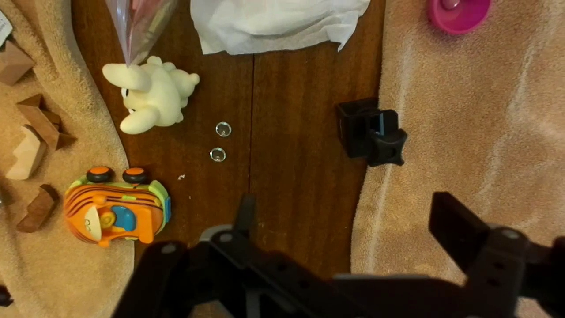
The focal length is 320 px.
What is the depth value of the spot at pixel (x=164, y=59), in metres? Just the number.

0.371

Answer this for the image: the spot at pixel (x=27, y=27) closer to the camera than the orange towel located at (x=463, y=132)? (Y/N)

Y

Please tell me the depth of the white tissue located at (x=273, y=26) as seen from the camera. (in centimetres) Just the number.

34.8

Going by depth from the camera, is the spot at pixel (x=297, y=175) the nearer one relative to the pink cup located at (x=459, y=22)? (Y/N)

N

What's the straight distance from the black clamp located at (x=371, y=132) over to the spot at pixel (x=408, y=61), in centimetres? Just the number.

10.7

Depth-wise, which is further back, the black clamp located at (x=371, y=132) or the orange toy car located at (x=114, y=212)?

orange toy car

